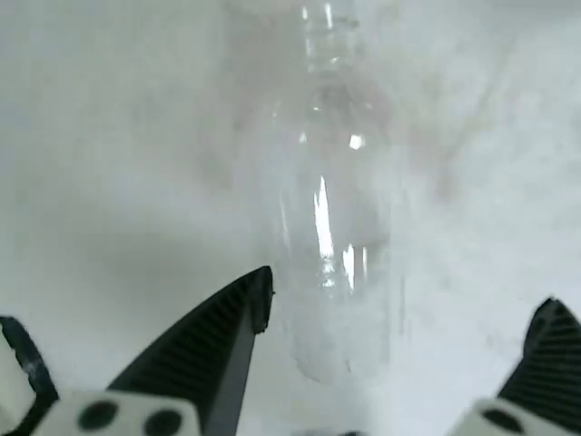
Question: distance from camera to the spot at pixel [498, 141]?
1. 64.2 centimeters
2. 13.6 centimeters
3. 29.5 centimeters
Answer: 2. 13.6 centimeters

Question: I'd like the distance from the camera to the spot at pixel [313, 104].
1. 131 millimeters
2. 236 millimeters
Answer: 1. 131 millimeters

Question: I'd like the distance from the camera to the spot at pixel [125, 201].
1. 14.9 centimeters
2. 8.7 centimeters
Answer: 1. 14.9 centimeters

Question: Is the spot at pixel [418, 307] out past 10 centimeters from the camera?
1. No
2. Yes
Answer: 2. Yes

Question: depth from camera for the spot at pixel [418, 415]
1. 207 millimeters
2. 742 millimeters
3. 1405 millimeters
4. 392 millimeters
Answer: 1. 207 millimeters

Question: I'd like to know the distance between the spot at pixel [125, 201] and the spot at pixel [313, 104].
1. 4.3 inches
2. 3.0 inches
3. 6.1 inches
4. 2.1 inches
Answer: 2. 3.0 inches

